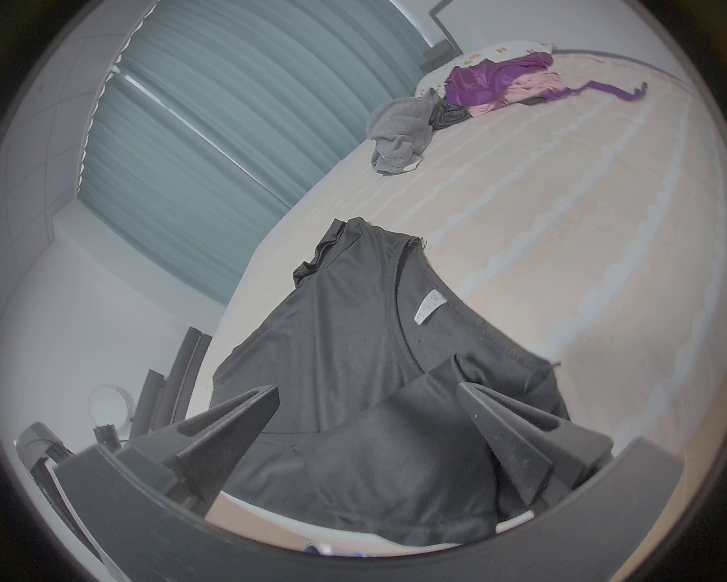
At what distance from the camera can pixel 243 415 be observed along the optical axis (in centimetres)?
6.1

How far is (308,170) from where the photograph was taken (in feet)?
4.397

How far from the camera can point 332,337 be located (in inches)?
8.86

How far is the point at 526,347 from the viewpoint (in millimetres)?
101

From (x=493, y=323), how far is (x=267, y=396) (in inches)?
5.88

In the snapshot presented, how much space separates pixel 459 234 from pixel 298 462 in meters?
0.274

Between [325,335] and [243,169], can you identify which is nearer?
[325,335]

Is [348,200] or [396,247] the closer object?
[396,247]

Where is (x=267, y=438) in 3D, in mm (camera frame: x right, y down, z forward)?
(-120, 184, 192)

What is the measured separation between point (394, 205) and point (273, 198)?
1548 mm

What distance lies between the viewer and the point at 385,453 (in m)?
0.106

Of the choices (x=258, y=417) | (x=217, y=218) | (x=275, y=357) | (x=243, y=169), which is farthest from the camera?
(x=217, y=218)

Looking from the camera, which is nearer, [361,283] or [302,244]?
[361,283]

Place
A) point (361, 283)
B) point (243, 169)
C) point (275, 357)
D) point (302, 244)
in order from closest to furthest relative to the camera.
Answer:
point (361, 283) → point (275, 357) → point (302, 244) → point (243, 169)

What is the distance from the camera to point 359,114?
1.116 metres

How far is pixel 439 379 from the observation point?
116mm

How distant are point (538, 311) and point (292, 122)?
5.492 feet

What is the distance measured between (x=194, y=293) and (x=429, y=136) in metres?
2.685

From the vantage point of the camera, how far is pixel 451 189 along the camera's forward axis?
0.762ft

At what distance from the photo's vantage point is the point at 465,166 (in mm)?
238

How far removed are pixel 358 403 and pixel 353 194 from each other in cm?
46.4

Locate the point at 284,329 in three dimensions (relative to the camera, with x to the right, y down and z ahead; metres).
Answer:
(-0.136, 0.066, 0.320)

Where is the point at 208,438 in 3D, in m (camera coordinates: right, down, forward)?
(-0.049, 0.046, 0.042)
